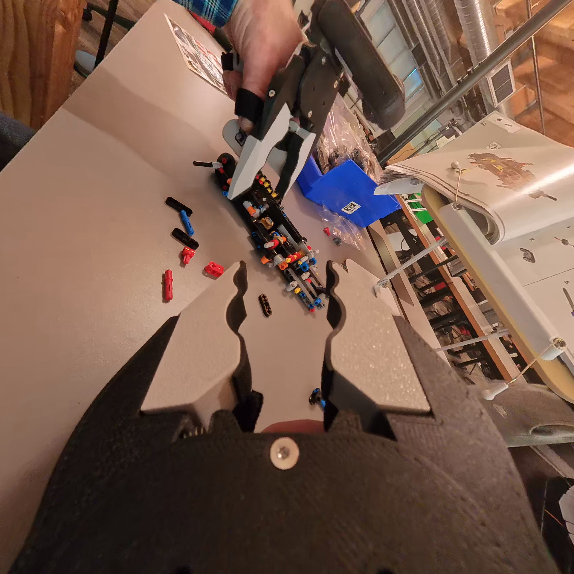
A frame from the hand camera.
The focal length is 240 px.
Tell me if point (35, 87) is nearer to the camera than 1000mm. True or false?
true
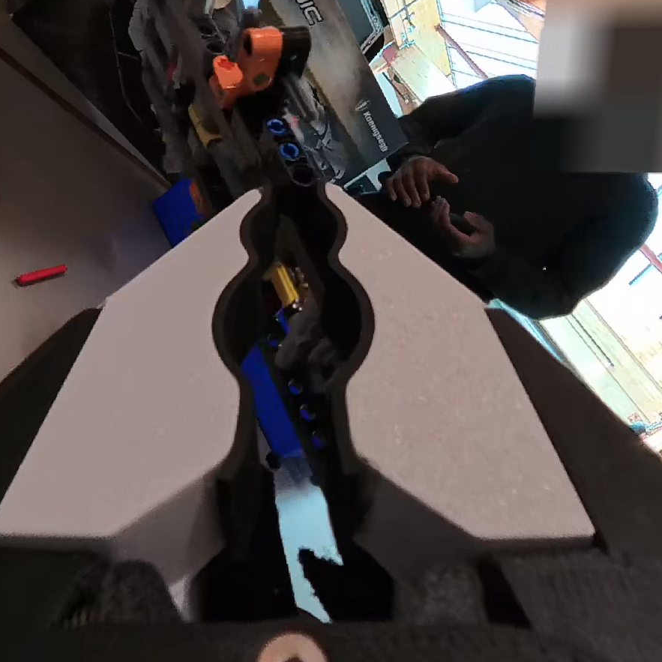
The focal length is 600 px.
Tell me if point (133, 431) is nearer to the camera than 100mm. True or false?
true
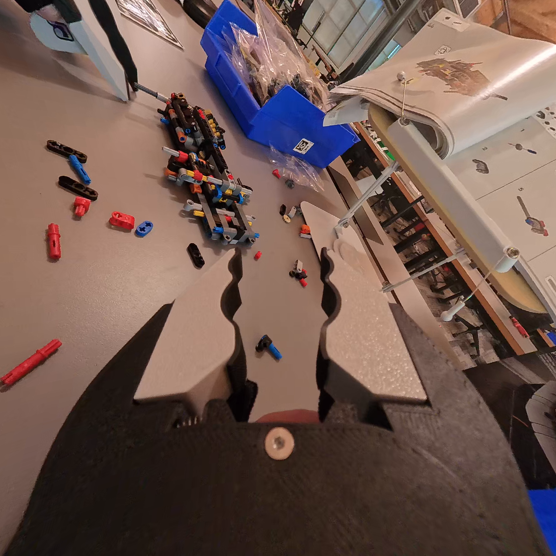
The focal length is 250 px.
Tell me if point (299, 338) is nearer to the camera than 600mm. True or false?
true
